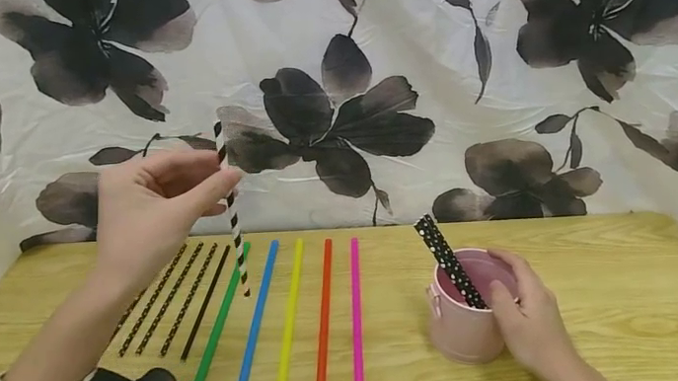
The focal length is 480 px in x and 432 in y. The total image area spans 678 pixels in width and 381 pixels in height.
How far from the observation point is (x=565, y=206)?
75.0 cm

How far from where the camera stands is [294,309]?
0.63 meters

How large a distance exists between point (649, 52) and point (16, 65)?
74.2 cm

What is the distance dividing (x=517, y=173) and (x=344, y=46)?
33.8cm

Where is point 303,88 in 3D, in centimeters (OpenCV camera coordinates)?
(-4.6, -14.8, 61.6)

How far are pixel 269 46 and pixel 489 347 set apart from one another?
0.47 metres

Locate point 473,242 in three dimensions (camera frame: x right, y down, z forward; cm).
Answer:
(20.7, 8.8, 74.2)

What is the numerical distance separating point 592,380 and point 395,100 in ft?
1.34

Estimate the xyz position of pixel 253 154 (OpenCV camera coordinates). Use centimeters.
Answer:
(-12.0, -5.8, 67.8)

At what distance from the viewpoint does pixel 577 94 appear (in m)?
0.64

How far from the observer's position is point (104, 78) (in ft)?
1.98

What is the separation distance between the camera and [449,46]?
1.836 feet

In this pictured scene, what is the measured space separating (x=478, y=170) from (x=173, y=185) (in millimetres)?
477

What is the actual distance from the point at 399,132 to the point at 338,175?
11.5cm

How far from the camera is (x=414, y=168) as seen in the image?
710mm

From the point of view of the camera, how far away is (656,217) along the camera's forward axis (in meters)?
0.75

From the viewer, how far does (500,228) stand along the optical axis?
75.9 cm

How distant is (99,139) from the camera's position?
2.185ft
